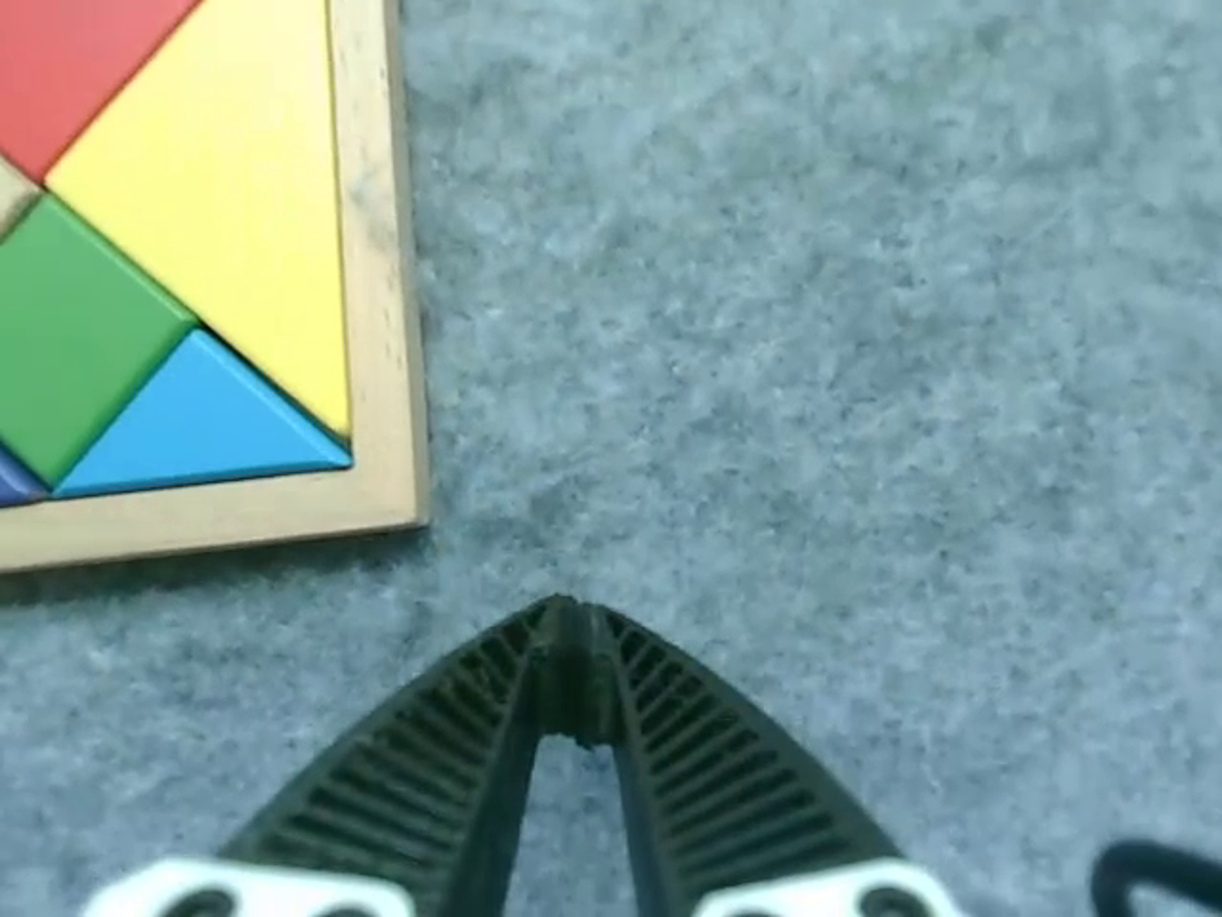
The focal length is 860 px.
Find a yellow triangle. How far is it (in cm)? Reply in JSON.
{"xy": [205, 167], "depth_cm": 13.9}
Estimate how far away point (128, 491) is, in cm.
13.4
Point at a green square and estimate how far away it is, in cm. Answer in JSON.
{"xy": [90, 325], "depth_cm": 13.6}
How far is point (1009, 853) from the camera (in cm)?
12.4
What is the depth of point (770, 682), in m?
0.130
